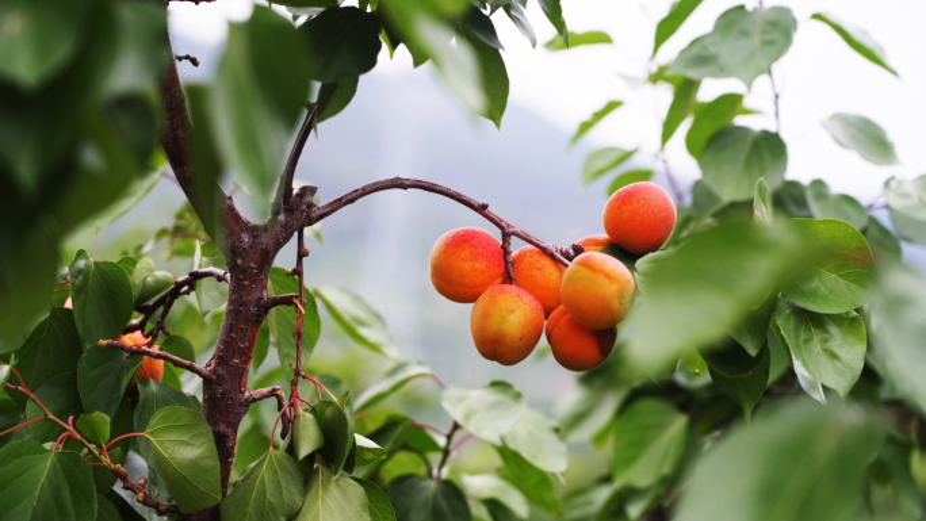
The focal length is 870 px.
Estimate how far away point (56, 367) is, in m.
0.572
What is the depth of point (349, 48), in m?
0.456
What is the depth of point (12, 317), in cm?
29.8
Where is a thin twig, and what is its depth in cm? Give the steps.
Location: (159, 356)
Endpoints: (100, 340), (214, 375)
Apparent size = √((214 − 100)² + (375 − 340)²) = 119 px
True size ≈ 7.2 cm
Depth = focal length × true size ÷ apparent size = 870 × 7.2 ÷ 119 = 52.6 cm
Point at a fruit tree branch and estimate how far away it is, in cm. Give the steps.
Location: (448, 194)
Endpoints: (313, 207), (578, 251)
Apparent size = √((578 − 313)² + (251 − 207)²) = 269 px
True size ≈ 16.7 cm
Depth = focal length × true size ÷ apparent size = 870 × 16.7 ÷ 269 = 54.0 cm
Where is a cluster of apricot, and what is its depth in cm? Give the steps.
Location: (553, 283)
Endpoints: (471, 315), (674, 223)
Apparent size = √((674 − 471)² + (315 − 223)²) = 223 px
True size ≈ 14.1 cm
Depth = focal length × true size ÷ apparent size = 870 × 14.1 ÷ 223 = 55.0 cm
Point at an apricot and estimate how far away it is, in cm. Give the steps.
Location: (506, 324)
Endpoints: (500, 363), (512, 286)
Apparent size = √((512 − 500)² + (363 − 286)²) = 78 px
True size ≈ 4.8 cm
Depth = focal length × true size ÷ apparent size = 870 × 4.8 ÷ 78 = 53.5 cm
